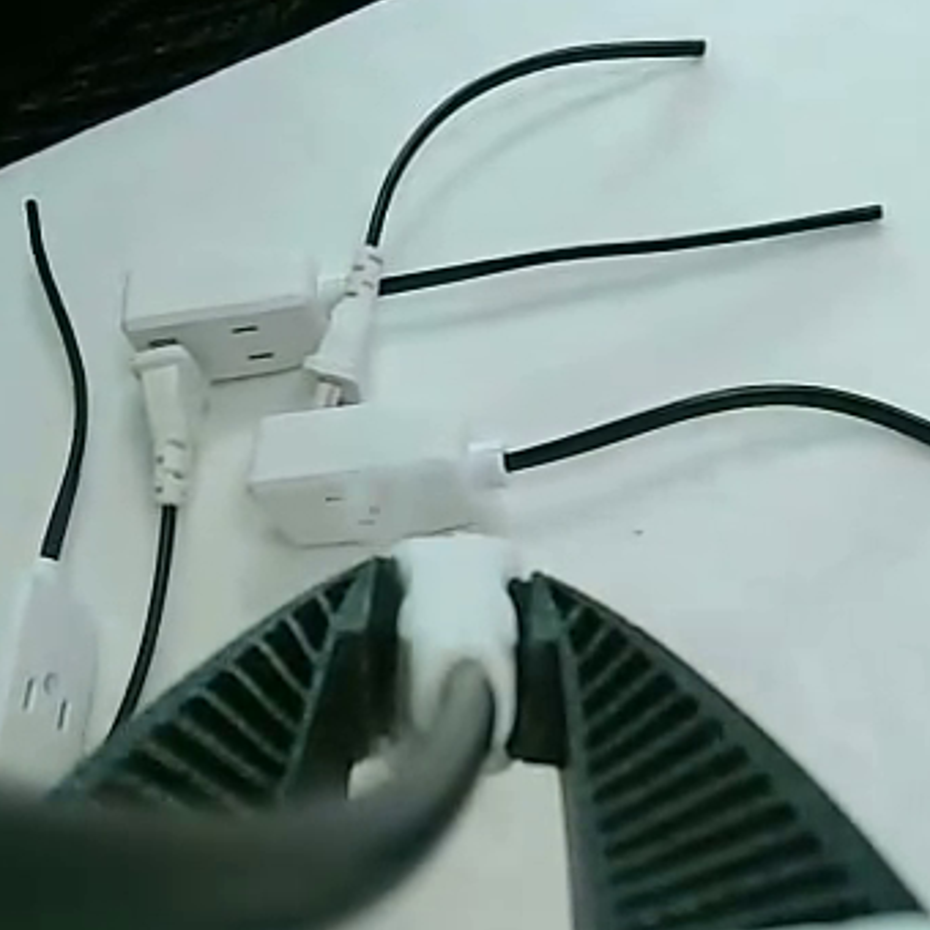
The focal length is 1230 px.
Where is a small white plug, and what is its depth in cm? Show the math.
Location: (170, 381)
Opposite edges: (164, 345), (188, 485)
Apparent size = √((188 - 164)² + (485 - 345)²) = 142 px
Actual size ≈ 3.6 cm
Depth = focal length · actual size / apparent size = 1230 · 3.6 / 142 = 31.2 cm
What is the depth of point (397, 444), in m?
0.262
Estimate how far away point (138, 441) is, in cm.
32.1
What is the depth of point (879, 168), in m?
0.305
